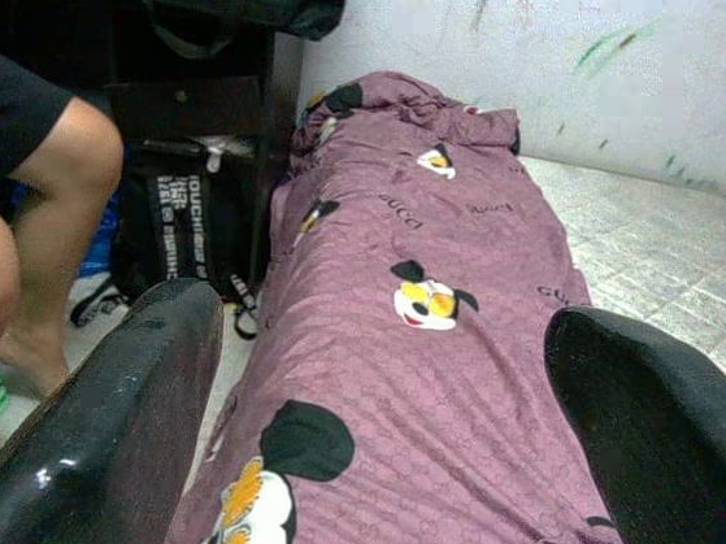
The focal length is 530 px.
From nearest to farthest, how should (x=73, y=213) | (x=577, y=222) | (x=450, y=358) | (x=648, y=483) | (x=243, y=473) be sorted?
(x=648, y=483) < (x=243, y=473) < (x=450, y=358) < (x=73, y=213) < (x=577, y=222)

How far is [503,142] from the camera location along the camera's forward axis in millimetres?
1211

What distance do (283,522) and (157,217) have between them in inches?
32.31

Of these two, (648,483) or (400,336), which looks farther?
(400,336)

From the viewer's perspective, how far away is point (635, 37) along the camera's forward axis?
4.015 ft

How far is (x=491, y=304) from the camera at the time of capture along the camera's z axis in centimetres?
71.8

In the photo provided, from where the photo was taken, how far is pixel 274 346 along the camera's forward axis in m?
0.633

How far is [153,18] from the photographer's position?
0.843 metres

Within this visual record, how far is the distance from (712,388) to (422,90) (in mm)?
1277

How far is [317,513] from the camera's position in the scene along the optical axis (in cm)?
42.5

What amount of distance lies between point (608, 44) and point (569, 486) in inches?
43.57

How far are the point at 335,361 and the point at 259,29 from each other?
0.626 m

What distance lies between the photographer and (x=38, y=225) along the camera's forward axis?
0.741m

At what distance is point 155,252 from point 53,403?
1.139 metres

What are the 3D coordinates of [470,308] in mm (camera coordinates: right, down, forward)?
(140, 48, 683)

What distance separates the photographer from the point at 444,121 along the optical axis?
1.223m

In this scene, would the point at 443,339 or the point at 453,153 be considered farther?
the point at 453,153

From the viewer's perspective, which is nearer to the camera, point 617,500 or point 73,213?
point 617,500

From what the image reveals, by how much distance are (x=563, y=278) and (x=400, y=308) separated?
0.956 feet

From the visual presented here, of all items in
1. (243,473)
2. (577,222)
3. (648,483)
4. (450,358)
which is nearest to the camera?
(648,483)

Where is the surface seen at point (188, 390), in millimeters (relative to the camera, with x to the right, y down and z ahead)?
(-28, 19, 83)

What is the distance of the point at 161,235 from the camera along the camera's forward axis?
1.101 m

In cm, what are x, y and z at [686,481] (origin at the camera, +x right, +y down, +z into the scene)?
(4.0, 2.6, 6.4)
